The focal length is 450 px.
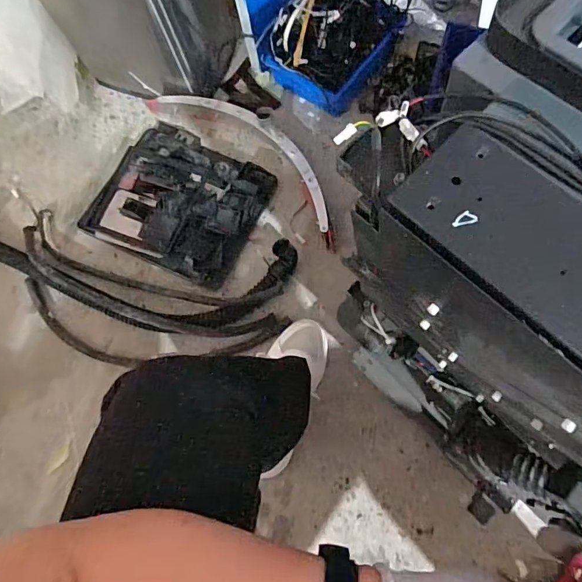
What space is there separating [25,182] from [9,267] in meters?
0.211

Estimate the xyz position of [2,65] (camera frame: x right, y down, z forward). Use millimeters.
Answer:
(-587, -468, 940)

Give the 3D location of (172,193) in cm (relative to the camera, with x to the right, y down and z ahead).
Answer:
(-23.2, -19.9, 90.7)

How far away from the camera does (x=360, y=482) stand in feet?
2.612

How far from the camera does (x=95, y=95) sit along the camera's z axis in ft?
3.605

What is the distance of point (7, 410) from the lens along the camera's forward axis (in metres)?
0.908

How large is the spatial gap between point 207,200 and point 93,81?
485 mm

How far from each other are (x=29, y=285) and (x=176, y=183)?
366 mm

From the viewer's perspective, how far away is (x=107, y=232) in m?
0.954

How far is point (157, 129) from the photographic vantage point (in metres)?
1.032

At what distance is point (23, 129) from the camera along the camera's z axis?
3.590 ft

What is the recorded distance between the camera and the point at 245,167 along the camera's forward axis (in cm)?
96.0

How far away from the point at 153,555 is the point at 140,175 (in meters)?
0.768

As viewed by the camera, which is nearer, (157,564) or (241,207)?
(157,564)

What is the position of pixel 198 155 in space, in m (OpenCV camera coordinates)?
(-0.197, -0.296, 0.969)

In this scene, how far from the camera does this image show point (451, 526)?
2.446ft

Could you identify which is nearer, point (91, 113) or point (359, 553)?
point (359, 553)

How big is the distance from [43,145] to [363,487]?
1.007 metres

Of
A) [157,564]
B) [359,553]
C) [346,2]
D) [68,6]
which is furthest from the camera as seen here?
[68,6]

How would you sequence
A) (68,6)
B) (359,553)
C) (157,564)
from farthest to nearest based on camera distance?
(68,6), (359,553), (157,564)

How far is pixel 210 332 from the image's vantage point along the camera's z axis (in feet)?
2.995

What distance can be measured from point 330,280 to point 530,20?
621mm
